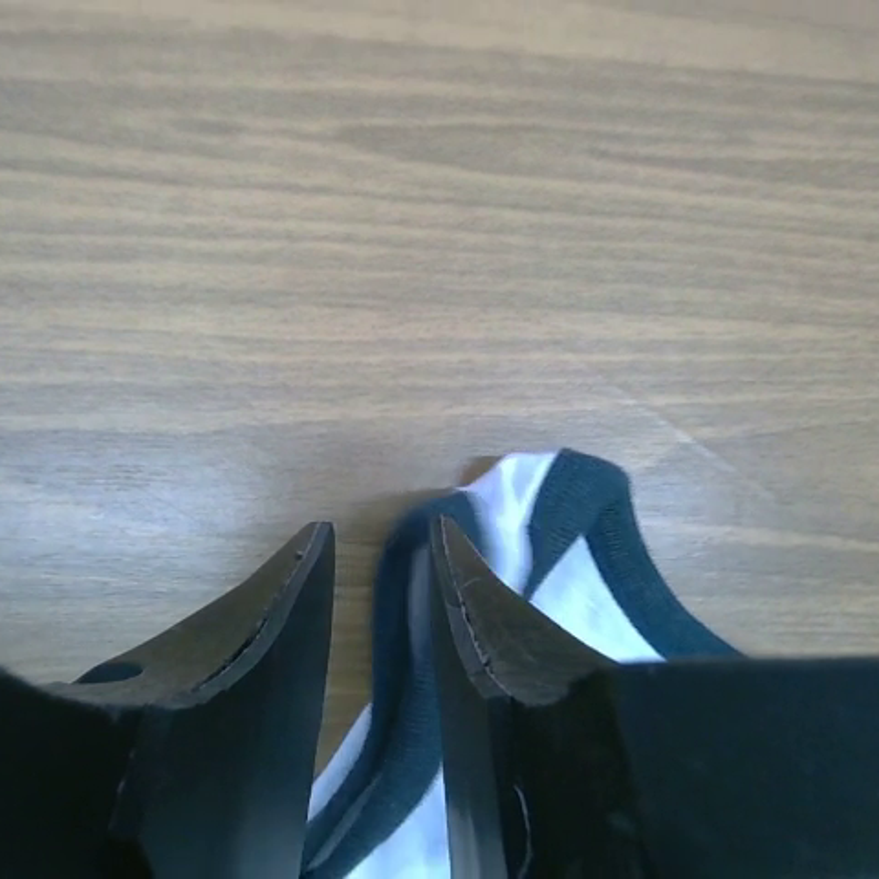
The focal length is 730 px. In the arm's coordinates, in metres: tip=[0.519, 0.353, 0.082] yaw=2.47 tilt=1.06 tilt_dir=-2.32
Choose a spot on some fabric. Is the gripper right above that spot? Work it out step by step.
Fabric: at (550, 520)
Where the gripper would land: (366, 546)
Error right in the picture ≈ 0.049 m
Error up in the picture ≈ 0.006 m
Picture right, in the arm's axes = (cos(yaw), sin(yaw)) = (cos(2.47), sin(2.47)) = (-0.783, 0.622)
Picture up, in the arm's axes = (-sin(yaw), cos(yaw)) = (-0.622, -0.783)
Move = error right * picture right + error up * picture up = 0.049 * (-0.783, 0.622) + 0.006 * (-0.622, -0.783) = (-0.042, 0.026) m
Target = tip + move = (0.519, 0.353) + (-0.042, 0.026) = (0.477, 0.379) m
Distance to move = sqrt((-0.042)^2 + 0.026^2) = 0.049 m
Lined up (within 0.02 m)? 0.049 >= 0.02, so no
